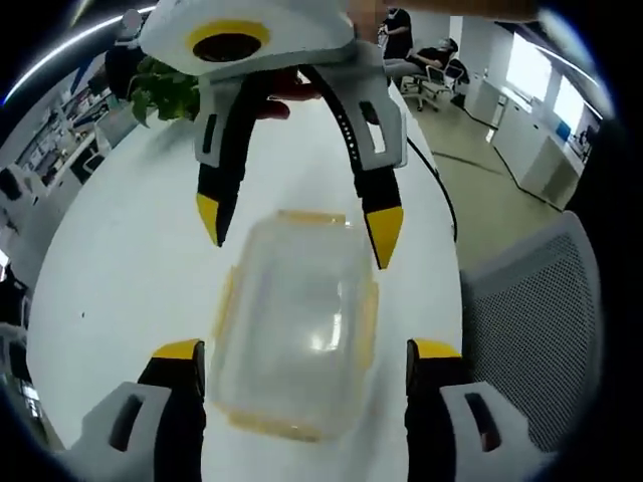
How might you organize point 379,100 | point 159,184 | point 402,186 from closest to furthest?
point 379,100
point 402,186
point 159,184

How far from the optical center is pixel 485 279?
19.5 centimetres

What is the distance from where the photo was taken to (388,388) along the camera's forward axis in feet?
0.548

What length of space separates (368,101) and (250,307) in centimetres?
21.6

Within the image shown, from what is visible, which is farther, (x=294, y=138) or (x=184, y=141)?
(x=184, y=141)

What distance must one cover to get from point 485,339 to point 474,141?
9.188 ft

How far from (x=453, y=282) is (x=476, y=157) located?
92.87 inches

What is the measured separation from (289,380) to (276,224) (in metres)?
0.189

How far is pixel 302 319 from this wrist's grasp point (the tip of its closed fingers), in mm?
93

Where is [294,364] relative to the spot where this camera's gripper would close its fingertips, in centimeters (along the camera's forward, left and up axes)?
(6.2, 1.8, -7.0)

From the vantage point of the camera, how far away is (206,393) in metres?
0.165

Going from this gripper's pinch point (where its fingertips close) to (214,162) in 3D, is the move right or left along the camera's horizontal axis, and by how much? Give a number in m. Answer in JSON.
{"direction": "left", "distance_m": 0.061}

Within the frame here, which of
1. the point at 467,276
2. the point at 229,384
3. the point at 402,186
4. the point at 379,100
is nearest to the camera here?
the point at 379,100

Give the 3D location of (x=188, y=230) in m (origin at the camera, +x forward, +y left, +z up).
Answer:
(0.280, 0.191, 0.019)

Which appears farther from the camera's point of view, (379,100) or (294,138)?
(294,138)

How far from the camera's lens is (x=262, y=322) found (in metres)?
0.210

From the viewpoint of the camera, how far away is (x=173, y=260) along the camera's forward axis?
25.4cm

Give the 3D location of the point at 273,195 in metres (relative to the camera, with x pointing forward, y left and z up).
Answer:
(0.306, 0.062, 0.070)

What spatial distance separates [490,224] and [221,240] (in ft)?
5.984

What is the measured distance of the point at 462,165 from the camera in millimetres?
1595

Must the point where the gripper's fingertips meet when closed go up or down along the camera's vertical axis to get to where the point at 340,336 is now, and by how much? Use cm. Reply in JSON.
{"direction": "down", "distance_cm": 4.5}

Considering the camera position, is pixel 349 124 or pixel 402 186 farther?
pixel 402 186

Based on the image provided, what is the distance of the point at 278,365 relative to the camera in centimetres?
18.6

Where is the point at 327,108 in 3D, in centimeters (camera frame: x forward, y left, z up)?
(46.4, -2.9, 34.0)

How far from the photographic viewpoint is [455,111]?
2308 millimetres

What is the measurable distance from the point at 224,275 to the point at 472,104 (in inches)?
149.57

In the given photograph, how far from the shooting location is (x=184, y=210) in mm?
303
